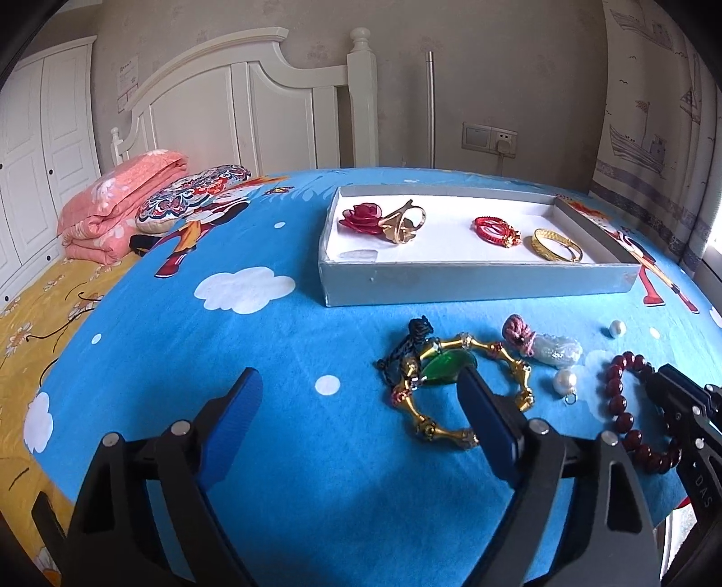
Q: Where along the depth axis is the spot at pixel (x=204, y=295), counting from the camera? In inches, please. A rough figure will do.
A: about 8 in
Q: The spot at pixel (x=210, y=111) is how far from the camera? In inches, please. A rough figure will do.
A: about 31 in
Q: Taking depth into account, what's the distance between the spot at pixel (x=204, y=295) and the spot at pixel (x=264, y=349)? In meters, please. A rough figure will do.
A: about 0.09 m
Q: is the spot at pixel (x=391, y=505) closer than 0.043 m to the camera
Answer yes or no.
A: no
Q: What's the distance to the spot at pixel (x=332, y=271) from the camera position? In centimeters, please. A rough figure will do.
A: about 16 cm
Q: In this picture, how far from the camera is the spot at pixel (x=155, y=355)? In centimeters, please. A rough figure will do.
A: about 15 cm
